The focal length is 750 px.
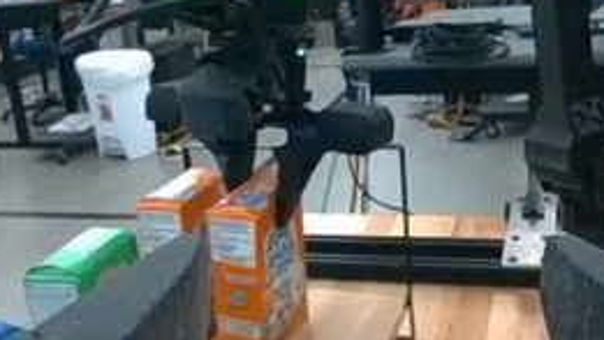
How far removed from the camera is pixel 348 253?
82.1cm

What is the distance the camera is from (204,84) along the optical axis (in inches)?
20.43

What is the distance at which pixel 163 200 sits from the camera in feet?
1.899

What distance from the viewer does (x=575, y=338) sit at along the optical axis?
95mm

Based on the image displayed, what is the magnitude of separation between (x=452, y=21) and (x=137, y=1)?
88.1 cm

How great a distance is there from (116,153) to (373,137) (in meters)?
4.039

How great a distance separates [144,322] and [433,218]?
2.726 feet

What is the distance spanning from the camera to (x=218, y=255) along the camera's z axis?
1.867ft

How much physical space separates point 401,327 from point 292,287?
0.439 feet

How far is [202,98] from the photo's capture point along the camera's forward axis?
1.686 ft

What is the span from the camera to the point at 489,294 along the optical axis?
28.56 inches

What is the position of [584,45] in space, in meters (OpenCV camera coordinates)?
(0.249, -0.110, 0.652)

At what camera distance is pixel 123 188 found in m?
3.856

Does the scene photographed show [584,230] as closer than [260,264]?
No

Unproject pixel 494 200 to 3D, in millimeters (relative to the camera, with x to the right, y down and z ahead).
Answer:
(812, 124, 3175)

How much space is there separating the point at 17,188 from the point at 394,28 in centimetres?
322.3

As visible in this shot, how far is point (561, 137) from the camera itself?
676 millimetres

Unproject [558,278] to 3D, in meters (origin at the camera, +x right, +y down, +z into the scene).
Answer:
(0.034, 0.014, 0.100)

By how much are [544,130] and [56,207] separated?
10.921ft
